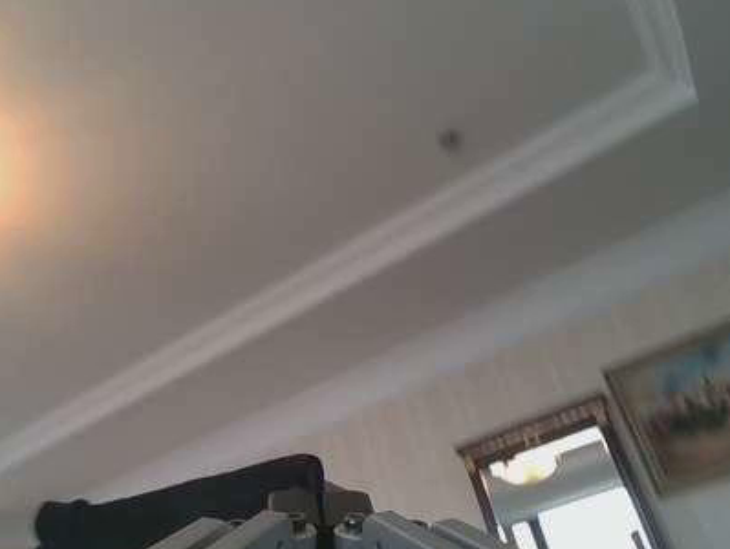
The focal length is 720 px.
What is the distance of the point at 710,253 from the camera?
9.739ft

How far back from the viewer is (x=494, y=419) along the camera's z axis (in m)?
3.173

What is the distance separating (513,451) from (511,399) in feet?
0.727

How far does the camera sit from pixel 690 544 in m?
2.757

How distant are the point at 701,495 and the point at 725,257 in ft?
3.015

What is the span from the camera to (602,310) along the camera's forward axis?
3101 millimetres

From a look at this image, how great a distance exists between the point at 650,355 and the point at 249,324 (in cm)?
159.4

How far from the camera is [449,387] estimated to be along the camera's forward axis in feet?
10.831

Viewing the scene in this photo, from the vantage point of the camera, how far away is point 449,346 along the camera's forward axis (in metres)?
3.292

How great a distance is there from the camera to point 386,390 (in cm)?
339.4

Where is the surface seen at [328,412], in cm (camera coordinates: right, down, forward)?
(-18.3, 68.4, 350.4)

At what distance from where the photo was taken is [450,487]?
10.331 feet

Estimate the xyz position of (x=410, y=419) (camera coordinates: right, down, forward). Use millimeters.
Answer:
(208, 679, 3336)

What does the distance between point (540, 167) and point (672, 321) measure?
101.3 centimetres

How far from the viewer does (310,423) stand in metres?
3.529

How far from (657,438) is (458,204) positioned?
125.6cm

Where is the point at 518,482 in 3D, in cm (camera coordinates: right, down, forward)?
(64.5, 88.3, 306.0)
